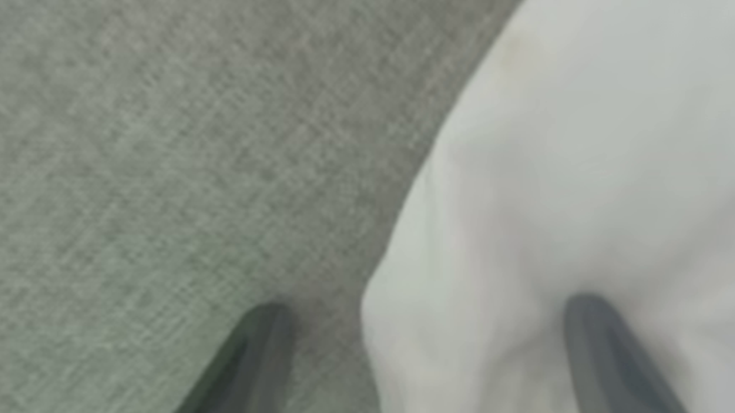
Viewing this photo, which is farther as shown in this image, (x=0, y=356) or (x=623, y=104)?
(x=0, y=356)

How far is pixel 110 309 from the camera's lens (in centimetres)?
10.1

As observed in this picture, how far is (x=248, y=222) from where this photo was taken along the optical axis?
0.307 feet

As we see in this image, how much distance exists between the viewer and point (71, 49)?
93 mm

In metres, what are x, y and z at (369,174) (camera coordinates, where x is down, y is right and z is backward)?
(-0.004, 0.000, -0.089)

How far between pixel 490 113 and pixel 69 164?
2.17 inches

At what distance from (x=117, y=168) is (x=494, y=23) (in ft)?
0.17

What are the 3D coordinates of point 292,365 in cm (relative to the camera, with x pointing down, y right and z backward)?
(2.2, -1.0, -9.6)

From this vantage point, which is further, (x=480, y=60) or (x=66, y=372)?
(x=66, y=372)

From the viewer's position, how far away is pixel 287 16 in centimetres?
8.6

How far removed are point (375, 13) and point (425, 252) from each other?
0.098 feet

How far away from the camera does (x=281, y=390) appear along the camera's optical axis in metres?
0.09

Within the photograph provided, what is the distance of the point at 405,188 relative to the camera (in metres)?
0.09

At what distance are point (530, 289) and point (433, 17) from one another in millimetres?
37

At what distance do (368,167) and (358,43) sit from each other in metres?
0.01

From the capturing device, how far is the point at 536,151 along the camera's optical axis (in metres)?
0.09

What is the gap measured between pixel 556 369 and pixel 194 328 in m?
0.05

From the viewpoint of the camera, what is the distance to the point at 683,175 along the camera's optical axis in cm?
8.6

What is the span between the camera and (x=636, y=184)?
87 mm

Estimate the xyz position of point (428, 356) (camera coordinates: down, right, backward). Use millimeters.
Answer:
(20, 8, -93)
